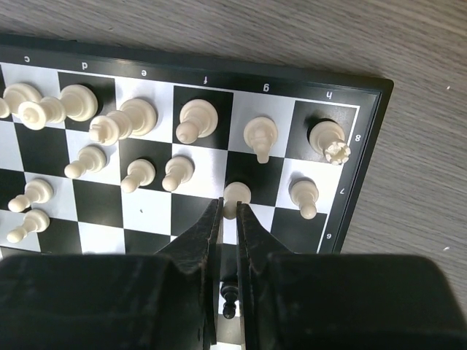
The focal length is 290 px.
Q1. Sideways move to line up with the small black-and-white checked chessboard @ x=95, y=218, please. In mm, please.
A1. left 88 mm

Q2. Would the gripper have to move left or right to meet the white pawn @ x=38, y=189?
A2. left

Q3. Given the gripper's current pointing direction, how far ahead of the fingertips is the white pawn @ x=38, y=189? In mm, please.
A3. 21 mm

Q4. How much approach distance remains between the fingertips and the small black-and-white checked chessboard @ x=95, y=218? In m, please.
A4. 0.014 m

